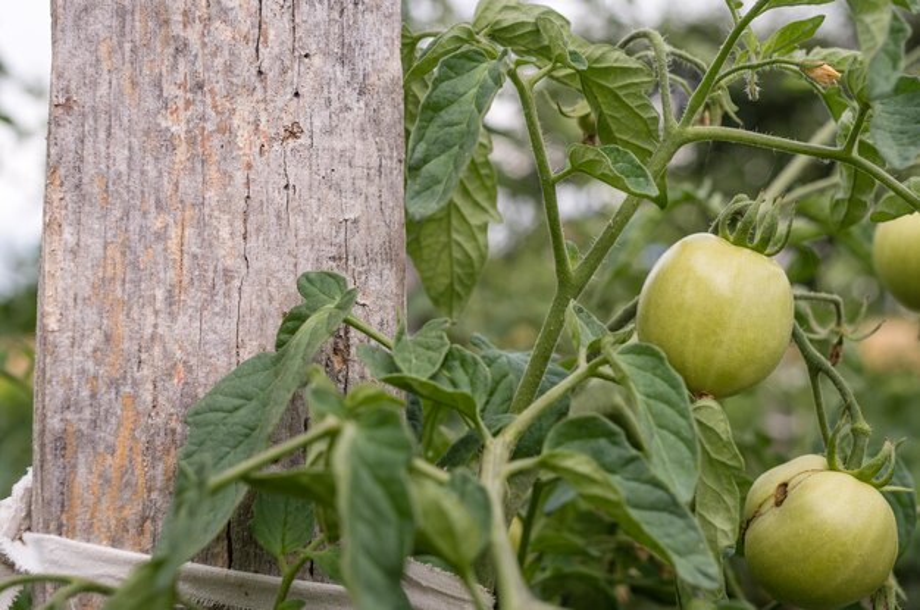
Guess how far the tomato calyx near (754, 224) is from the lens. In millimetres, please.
roughly 622 mm
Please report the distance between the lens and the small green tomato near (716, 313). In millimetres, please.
roughly 591 mm
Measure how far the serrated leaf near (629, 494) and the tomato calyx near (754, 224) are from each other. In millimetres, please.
roughly 145 mm
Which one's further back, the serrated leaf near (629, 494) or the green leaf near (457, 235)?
the green leaf
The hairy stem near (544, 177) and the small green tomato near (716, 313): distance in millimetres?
roughly 83 mm
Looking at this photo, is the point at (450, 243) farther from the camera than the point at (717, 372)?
yep
